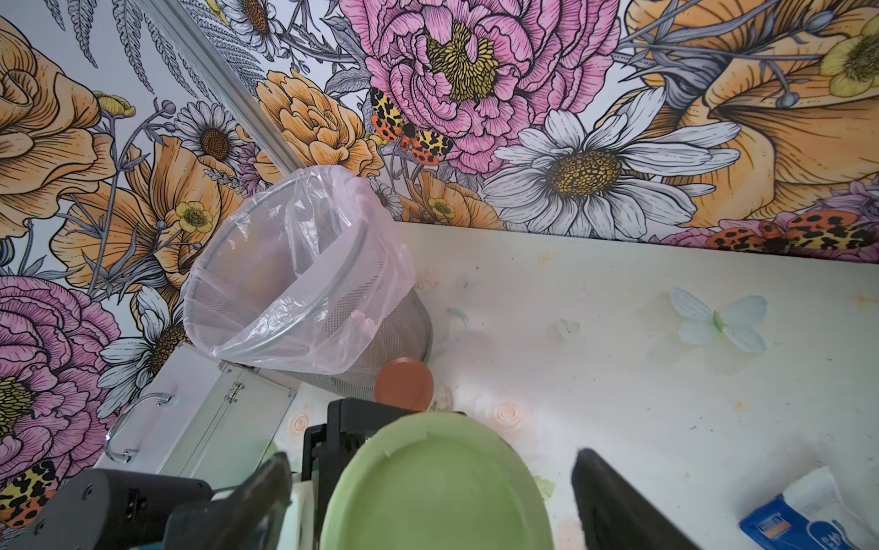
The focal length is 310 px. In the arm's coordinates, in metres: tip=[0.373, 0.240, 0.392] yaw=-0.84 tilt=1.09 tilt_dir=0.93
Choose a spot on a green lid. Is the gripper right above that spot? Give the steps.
Green lid: pixel (435, 487)
Going straight down, the gripper lands at: (456, 471)
Gap right in the picture ~ -0.009 m
Gap up in the picture ~ -0.004 m
Picture right, in the arm's axes = (cos(yaw), sin(yaw)) = (cos(-0.84), sin(-0.84)) = (0.667, -0.745)
Picture up, in the arm's axes = (-sin(yaw), cos(yaw)) = (0.745, 0.667)
Move = gap right * picture right + gap up * picture up = -0.009 * (0.667, -0.745) + (-0.004) * (0.745, 0.667) = (-0.009, 0.004) m
Target = tip + move = (0.373, 0.240) + (-0.009, 0.004) = (0.364, 0.244) m
Length of the move = sqrt((-0.009)**2 + 0.004**2) = 0.010 m
Lined up (within 0.02 m)? 0.010 < 0.02, so yes
